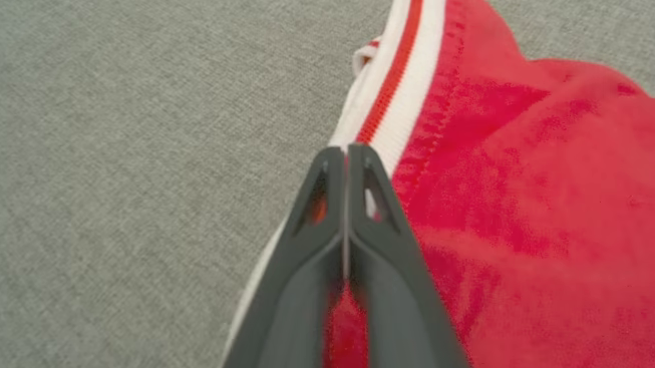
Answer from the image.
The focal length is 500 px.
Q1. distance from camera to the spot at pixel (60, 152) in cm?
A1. 17.2

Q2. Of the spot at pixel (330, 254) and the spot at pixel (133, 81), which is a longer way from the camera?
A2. spot at pixel (133, 81)

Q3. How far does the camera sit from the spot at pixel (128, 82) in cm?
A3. 18.7

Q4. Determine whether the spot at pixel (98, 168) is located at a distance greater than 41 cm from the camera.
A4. No.

